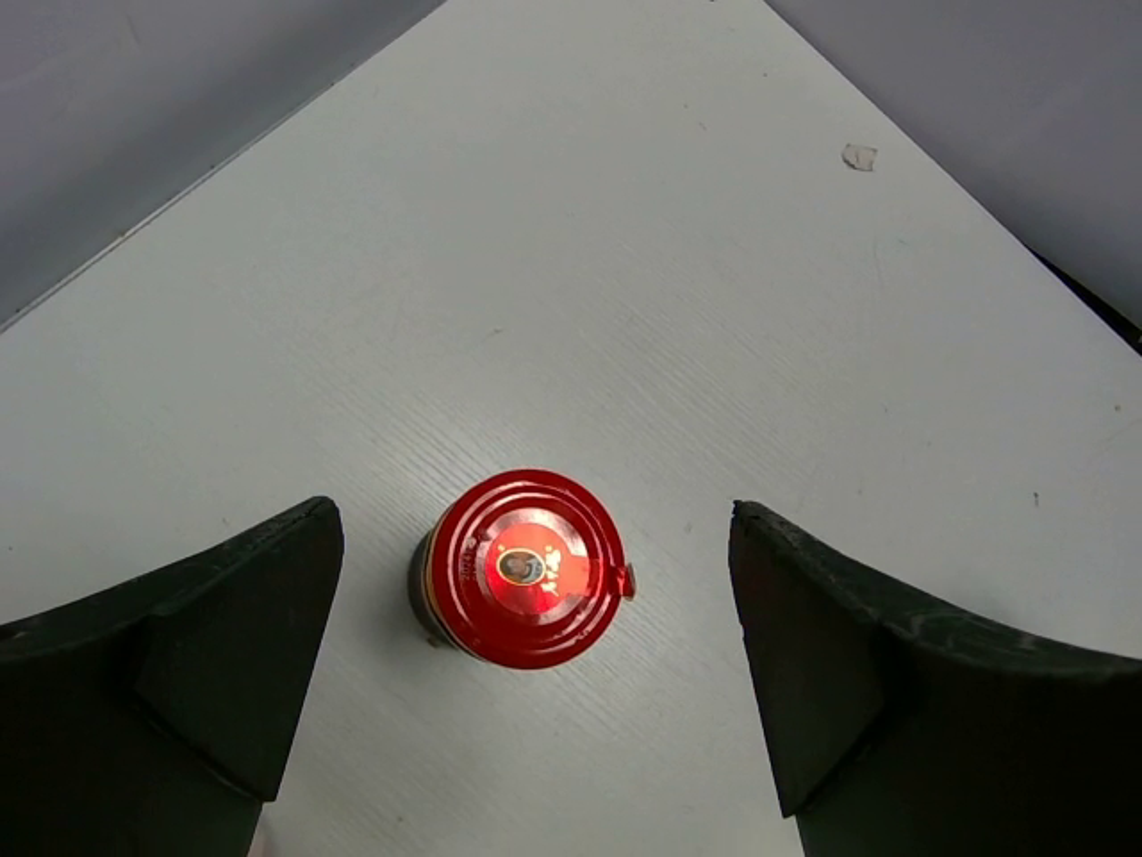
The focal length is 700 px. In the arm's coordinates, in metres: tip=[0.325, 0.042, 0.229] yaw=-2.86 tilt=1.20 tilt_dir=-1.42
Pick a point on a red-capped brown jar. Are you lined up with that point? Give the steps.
Red-capped brown jar: at (521, 575)
Spot straight below the gripper: (462, 558)
Error right in the image ≈ 0.019 m
Error up in the image ≈ -0.005 m
Image right, in the arm's axes = (cos(yaw), sin(yaw)) = (cos(-2.86), sin(-2.86)) = (-0.961, -0.278)
Image up, in the arm's axes = (-sin(yaw), cos(yaw)) = (0.278, -0.961)
Move = error right * image right + error up * image up = 0.019 * (-0.961, -0.278) + (-0.005) * (0.278, -0.961) = (-0.020, 0.000) m
Goal = tip + move = (0.325, 0.042) + (-0.020, 0.000) = (0.305, 0.042) m
Distance to move = sqrt((-0.020)^2 + 0.000^2) = 0.02000 m
Lined up (within 0.02 m)? 0.02000 >= 0.02, so no
